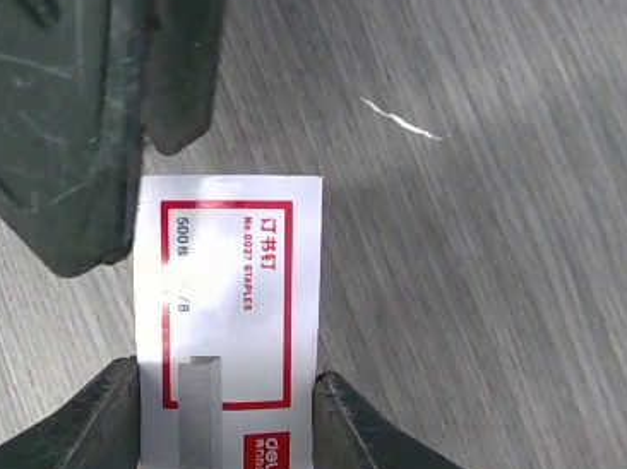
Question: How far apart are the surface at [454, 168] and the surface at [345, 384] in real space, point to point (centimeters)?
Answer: 9.7 cm

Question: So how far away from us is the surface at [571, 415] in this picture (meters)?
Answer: 0.197 m

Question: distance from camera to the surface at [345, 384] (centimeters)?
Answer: 12.8 cm

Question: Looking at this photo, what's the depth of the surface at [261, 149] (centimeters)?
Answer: 20.5 cm

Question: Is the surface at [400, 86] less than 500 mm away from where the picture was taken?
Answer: yes

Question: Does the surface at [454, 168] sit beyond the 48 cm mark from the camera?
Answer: no

